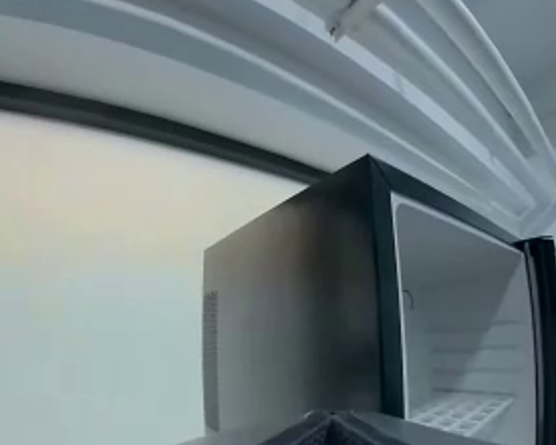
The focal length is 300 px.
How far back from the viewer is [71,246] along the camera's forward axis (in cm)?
80.9

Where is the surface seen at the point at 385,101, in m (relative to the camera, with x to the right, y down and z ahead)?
(0.455, -0.540, 1.254)

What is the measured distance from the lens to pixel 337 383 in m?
0.188

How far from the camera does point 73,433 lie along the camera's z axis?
0.643 metres

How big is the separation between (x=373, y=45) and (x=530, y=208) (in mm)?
2381

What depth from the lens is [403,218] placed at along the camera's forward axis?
0.799 ft

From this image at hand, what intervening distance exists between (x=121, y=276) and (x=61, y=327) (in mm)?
220

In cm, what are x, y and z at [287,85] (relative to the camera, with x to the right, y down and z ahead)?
(2.3, -46.7, 101.4)

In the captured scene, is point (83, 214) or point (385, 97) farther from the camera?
point (385, 97)

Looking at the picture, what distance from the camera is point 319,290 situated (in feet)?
0.732

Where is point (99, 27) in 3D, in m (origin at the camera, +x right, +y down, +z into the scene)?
(-0.470, -0.513, 0.700)

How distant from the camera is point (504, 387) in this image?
0.363m

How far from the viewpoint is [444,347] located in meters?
0.472

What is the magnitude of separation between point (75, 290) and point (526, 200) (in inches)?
116.91

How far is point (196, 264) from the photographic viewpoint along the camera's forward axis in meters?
0.990

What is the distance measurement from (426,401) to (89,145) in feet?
3.687

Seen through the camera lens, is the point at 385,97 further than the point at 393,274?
Yes

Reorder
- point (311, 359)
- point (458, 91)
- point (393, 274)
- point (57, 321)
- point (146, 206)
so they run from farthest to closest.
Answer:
point (458, 91)
point (146, 206)
point (57, 321)
point (311, 359)
point (393, 274)

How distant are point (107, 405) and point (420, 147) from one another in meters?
1.680

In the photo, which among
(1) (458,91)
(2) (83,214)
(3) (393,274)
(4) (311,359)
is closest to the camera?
(3) (393,274)

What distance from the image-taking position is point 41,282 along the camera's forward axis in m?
0.736

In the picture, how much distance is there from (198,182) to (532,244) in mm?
995

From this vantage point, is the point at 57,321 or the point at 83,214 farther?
the point at 83,214
